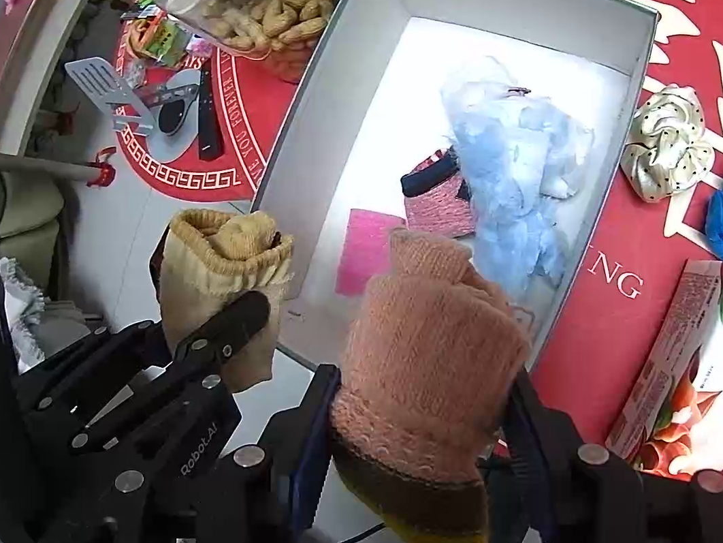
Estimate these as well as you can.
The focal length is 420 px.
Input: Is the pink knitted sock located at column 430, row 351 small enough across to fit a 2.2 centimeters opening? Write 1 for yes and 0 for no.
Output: 0
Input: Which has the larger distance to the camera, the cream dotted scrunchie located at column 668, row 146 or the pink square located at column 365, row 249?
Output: The more distant is the pink square.
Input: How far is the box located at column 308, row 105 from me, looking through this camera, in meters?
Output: It's roughly 0.261 meters from the lens.
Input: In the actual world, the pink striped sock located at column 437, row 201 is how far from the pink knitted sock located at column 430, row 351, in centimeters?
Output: Best guess: 18.8 centimeters.
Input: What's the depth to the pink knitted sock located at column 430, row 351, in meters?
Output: Estimated at 0.100 meters.
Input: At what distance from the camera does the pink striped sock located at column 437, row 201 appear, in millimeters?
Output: Close to 276 millimeters.
